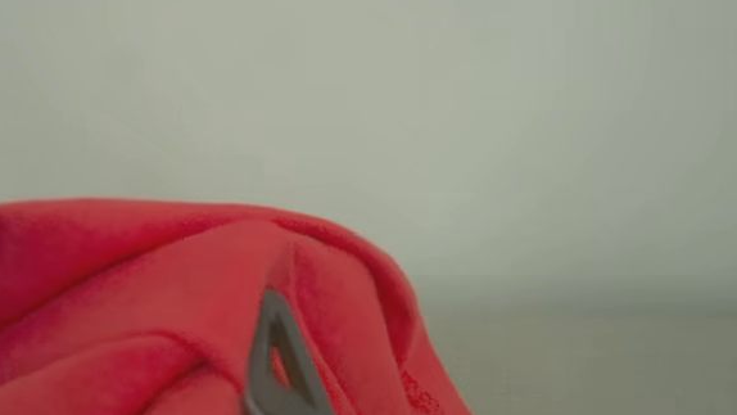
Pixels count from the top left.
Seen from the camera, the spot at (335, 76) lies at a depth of 40.2 cm.
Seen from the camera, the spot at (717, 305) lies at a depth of 63.3 cm.
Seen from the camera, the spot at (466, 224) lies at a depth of 50.1 cm.
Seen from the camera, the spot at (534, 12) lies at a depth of 41.3 cm.
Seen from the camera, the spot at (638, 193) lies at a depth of 52.3 cm.
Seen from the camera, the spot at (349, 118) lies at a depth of 42.1 cm.
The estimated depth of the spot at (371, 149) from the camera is 44.0 cm.
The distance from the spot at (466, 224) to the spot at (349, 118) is 13.8 cm.
